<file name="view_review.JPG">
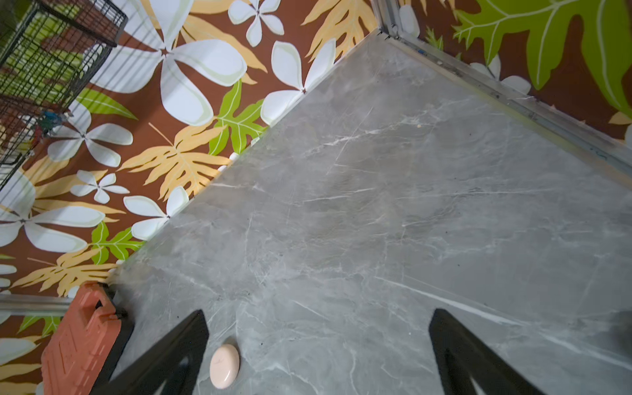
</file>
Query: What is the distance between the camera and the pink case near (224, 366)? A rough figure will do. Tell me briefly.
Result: 317 millimeters from the camera.
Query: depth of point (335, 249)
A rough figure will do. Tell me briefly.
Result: About 315 millimeters from the camera.
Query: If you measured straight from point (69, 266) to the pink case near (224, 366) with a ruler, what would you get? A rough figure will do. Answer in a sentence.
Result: The distance is about 658 millimeters.
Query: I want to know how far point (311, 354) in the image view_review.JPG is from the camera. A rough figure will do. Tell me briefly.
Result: About 278 millimeters from the camera.
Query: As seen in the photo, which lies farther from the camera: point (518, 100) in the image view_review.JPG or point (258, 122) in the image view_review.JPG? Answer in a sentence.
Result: Point (258, 122) in the image view_review.JPG is more distant.
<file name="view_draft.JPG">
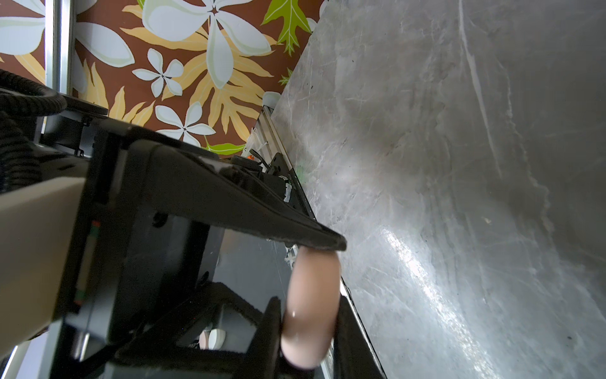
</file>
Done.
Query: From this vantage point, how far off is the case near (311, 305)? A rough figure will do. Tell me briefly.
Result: Maybe 80 millimeters.
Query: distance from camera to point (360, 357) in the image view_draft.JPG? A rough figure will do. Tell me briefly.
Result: Roughly 64 millimeters from the viewpoint.
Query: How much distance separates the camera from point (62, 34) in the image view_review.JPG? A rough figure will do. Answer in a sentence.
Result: I'd say 319 millimeters.
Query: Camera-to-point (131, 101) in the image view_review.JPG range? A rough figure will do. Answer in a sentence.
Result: The depth is 424 millimeters.
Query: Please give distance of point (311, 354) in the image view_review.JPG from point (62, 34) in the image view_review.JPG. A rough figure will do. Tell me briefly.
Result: Just about 541 millimeters.
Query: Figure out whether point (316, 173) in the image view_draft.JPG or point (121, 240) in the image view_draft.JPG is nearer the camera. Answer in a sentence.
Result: The closer one is point (121, 240) in the image view_draft.JPG.
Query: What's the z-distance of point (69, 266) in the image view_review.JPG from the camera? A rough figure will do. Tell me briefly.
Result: Approximately 636 millimeters.
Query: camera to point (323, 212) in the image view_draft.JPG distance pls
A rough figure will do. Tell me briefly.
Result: Maybe 345 millimeters.
